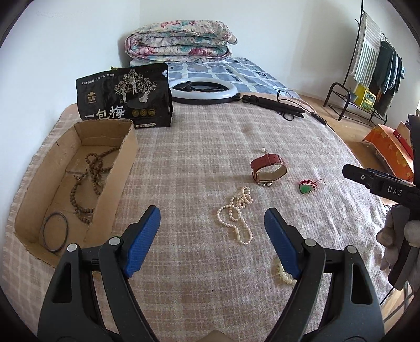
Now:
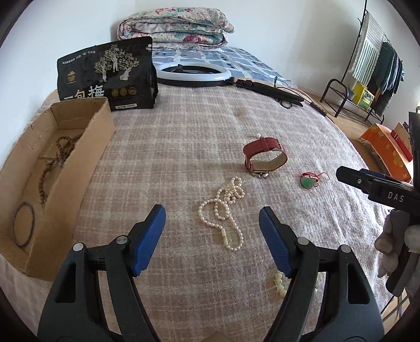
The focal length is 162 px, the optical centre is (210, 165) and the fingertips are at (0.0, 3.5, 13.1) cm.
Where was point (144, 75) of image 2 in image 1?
[161, 98]
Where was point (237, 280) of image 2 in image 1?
[248, 268]
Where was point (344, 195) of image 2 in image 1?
[339, 198]
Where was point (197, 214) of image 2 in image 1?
[216, 217]
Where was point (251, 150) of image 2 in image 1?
[257, 165]
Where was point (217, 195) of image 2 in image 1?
[231, 202]
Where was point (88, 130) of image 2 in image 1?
[121, 151]
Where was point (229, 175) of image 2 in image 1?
[239, 185]
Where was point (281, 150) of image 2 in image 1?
[281, 164]
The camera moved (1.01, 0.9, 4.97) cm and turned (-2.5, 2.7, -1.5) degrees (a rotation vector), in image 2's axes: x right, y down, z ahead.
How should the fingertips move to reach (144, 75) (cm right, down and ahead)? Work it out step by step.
In image 1: (161, 98)
Lens distortion: too large to triangulate
Estimated depth ≈ 24.6 cm
Right of the camera ≈ -12.2 cm
Down from the camera ≈ -16.5 cm
From the fingertips = (right, down, depth) - fingertips = (-12.2, -16.5, 24.6) - (0.0, 3.5, 13.1) = (-12.2, -20.0, 11.5) cm
Is that point where the fingertips would close? no
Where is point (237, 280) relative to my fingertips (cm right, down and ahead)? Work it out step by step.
In image 1: (248, 268)
Lens distortion: too large to triangulate
Estimated depth ≈ 12.9 cm
Right of the camera ≈ 2.6 cm
Down from the camera ≈ 11.3 cm
From the fingertips = (right, down, depth) - fingertips = (2.6, 11.3, 12.9) - (0.0, 3.5, 13.1) = (2.6, 7.8, -0.2) cm
Is that point where the fingertips would close? no
